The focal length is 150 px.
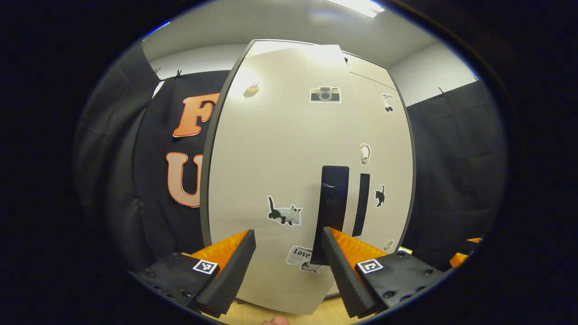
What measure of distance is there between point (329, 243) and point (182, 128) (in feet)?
3.08

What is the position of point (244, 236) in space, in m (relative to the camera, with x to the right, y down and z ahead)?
(-0.045, 0.083, 0.126)

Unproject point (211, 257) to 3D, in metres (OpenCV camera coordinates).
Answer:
(-0.059, 0.081, 0.076)

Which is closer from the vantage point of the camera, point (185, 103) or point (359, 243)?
point (359, 243)

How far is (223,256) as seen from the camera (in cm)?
8.3

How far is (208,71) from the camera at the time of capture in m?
0.74

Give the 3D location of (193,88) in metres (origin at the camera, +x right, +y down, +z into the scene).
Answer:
(-0.655, -0.605, 0.711)

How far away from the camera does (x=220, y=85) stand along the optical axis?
76.1 cm

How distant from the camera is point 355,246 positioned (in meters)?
0.10

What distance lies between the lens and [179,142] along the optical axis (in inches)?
25.74

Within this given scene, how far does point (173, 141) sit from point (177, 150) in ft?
0.26

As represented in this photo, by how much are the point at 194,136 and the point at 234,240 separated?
2.614ft

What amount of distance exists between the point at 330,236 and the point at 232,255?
94mm

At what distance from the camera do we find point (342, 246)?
10.1cm

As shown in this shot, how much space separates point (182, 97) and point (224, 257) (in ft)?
3.58

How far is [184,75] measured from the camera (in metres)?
0.70

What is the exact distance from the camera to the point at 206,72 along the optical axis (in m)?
0.74

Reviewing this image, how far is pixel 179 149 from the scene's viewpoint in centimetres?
64.7

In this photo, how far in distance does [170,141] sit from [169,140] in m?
0.02
